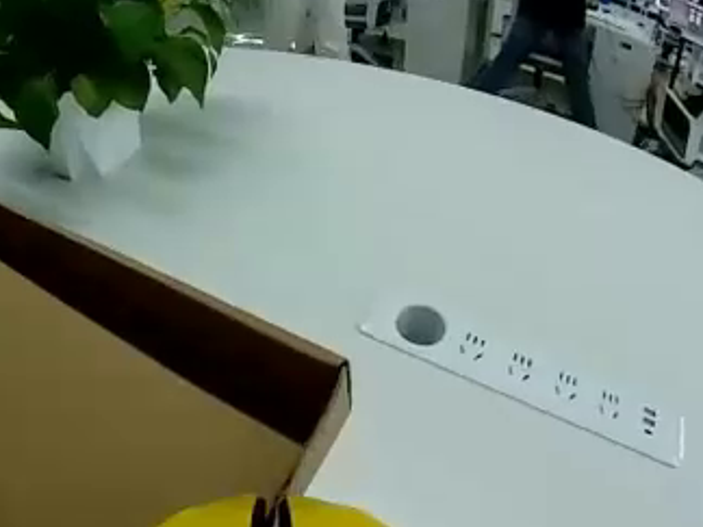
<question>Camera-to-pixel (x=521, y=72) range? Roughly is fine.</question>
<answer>approx. 104 inches</answer>
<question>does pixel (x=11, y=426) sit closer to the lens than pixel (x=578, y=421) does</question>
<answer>yes</answer>
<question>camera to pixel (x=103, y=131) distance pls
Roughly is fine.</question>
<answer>approx. 19 inches</answer>
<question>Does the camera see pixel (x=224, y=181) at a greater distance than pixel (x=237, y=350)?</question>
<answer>yes</answer>
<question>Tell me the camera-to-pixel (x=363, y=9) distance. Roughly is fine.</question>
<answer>approx. 107 inches</answer>
